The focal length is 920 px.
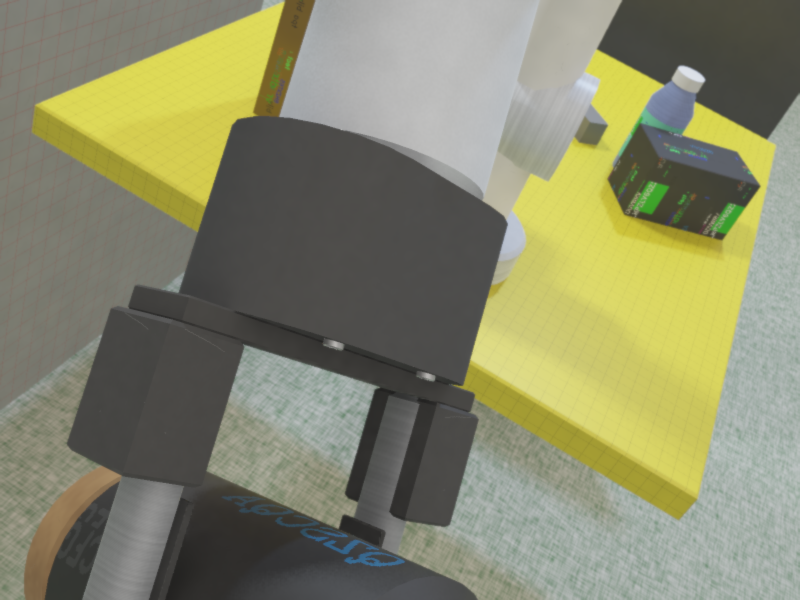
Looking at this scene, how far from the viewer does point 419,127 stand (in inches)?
8.59

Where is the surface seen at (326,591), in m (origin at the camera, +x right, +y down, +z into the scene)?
(-0.015, 0.059, 0.188)

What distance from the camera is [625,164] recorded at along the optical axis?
96.8 cm

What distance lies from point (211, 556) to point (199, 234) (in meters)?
0.075

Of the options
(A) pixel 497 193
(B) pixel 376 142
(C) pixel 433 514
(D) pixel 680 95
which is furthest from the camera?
(D) pixel 680 95

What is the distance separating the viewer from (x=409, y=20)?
220 mm

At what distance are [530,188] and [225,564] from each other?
758 millimetres

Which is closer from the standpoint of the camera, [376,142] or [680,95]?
[376,142]

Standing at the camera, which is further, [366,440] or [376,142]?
[366,440]

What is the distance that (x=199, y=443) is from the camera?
200mm

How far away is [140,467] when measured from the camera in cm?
19.0

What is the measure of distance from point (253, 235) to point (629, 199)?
79.1 centimetres

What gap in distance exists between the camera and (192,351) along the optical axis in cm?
19.6

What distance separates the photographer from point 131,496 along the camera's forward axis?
7.94 inches

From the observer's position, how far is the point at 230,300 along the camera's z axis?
8.06 inches

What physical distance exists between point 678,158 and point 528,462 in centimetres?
94.2

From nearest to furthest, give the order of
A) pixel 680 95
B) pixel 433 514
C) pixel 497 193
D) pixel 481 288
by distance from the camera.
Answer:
pixel 481 288 < pixel 433 514 < pixel 497 193 < pixel 680 95

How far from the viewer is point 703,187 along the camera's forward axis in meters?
0.936

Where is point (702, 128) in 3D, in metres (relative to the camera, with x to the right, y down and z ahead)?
(0.399, -0.226, 1.217)

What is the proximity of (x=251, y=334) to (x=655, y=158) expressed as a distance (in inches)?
30.54

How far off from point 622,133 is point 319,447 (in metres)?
0.779

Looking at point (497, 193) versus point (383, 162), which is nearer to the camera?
point (383, 162)

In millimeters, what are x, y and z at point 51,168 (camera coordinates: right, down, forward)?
(-451, -170, 1196)
